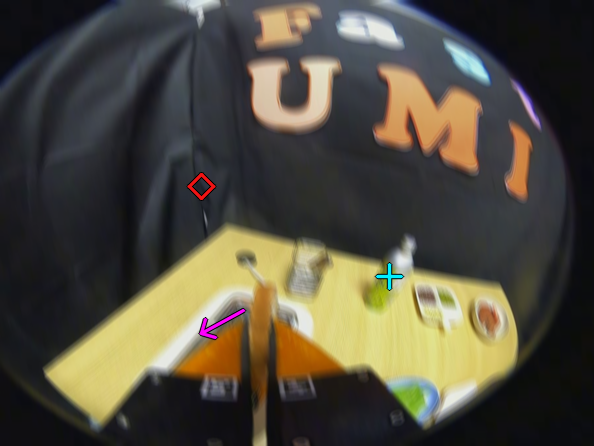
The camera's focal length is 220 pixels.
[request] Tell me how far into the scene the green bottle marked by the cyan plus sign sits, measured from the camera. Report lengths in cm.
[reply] 40.9
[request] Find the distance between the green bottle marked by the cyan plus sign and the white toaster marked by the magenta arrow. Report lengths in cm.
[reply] 37.2
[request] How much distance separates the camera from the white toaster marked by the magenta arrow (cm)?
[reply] 17.1
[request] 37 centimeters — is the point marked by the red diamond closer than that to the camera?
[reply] No.
